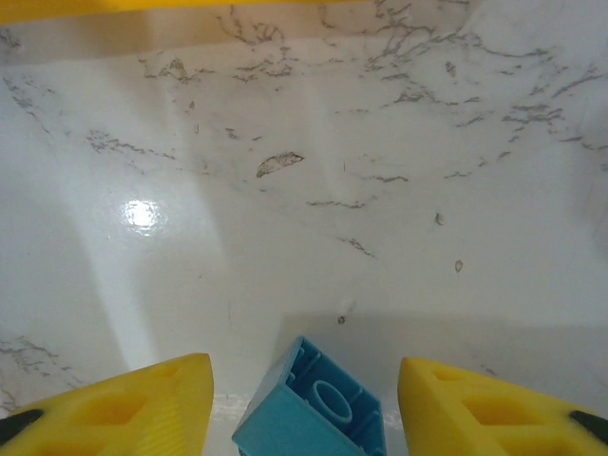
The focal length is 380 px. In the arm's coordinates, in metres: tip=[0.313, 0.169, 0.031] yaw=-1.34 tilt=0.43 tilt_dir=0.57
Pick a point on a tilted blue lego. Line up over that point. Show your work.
Tilted blue lego: at (313, 409)
Going straight down, the gripper lands at: (306, 375)
Offset right in the picture ~ 0.003 m
Offset up in the picture ~ -0.004 m
Picture right, in the arm's axes = (cos(yaw), sin(yaw)) = (cos(-1.34), sin(-1.34)) = (0.229, -0.973)
Picture up, in the arm's axes = (-sin(yaw), cos(yaw)) = (0.973, 0.229)
Move = offset right * picture right + offset up * picture up = 0.003 * (0.229, -0.973) + (-0.004) * (0.973, 0.229) = (-0.003, -0.004) m
New position = tip + move = (0.313, 0.169) + (-0.003, -0.004) = (0.310, 0.165) m
Distance to move = sqrt((-0.003)**2 + (-0.004)**2) = 0.005 m
Already lined up (within 0.02 m)? 0.005 < 0.02, so yes
